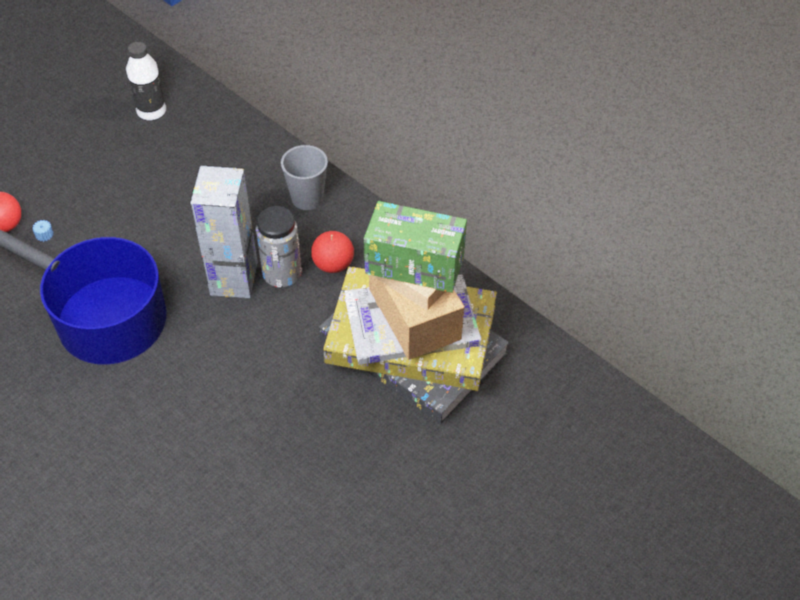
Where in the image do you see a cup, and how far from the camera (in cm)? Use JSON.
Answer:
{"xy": [305, 175], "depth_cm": 187.6}

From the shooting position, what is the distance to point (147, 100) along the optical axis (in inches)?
77.06

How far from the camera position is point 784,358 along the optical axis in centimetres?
248.5

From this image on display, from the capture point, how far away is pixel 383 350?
1.600 meters

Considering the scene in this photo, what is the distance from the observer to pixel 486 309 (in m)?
1.664

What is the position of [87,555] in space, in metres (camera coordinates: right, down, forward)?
(-0.414, 0.339, 1.499)

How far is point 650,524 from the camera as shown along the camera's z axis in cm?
153.1

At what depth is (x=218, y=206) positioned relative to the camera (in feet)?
5.213

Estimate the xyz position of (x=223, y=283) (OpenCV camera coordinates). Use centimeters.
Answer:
(-27.0, -2.5, 173.2)

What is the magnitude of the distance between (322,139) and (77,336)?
1.365 meters

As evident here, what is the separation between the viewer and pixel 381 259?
1.506 meters

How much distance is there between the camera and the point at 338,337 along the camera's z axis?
1.633m

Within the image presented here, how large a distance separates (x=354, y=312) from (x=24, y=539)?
546mm

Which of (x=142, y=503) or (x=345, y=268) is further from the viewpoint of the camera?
(x=345, y=268)

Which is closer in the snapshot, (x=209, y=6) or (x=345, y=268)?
(x=345, y=268)

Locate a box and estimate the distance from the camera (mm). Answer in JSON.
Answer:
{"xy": [415, 246], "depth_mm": 1471}

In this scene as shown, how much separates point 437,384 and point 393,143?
1.353 metres

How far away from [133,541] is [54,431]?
21.7 cm

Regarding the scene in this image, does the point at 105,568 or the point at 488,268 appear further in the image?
the point at 488,268
